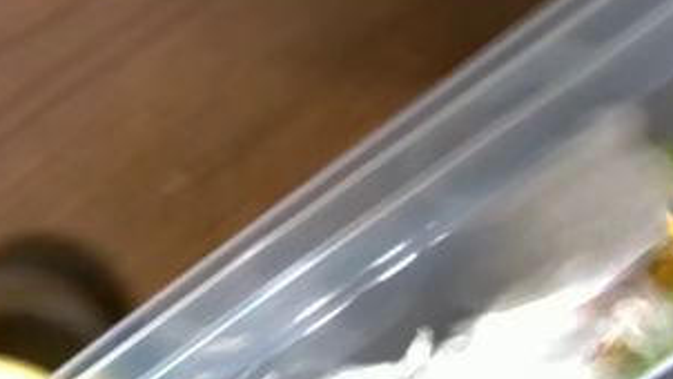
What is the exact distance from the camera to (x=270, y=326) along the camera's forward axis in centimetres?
24.1

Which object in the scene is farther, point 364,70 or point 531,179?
point 364,70

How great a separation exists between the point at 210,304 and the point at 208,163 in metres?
0.050

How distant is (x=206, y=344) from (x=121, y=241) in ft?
0.172

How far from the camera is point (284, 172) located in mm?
250

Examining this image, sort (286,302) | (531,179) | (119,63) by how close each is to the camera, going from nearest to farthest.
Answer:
(531,179)
(286,302)
(119,63)

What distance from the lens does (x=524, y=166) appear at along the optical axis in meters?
0.219

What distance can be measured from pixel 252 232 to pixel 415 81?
0.075 m

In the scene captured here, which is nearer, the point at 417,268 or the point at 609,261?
the point at 609,261

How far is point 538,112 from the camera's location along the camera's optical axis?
0.220 metres

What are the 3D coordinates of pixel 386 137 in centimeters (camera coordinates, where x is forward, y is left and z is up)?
(23.8, -1.7, 1.7)

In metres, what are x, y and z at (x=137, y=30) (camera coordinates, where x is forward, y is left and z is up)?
(0.275, 0.074, 0.060)

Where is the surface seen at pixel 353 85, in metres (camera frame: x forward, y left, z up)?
(0.244, -0.006, 0.035)

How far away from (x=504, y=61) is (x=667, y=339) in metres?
0.096

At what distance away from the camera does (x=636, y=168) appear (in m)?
0.208

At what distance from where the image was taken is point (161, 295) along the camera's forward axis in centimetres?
25.9

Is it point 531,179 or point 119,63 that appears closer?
point 531,179

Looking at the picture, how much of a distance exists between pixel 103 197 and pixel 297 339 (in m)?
0.095

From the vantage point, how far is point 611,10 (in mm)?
216

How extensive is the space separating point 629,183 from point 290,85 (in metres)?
0.116

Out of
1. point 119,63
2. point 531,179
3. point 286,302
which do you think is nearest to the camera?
point 531,179

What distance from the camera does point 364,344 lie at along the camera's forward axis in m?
0.228

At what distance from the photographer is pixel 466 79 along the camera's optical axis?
0.230m
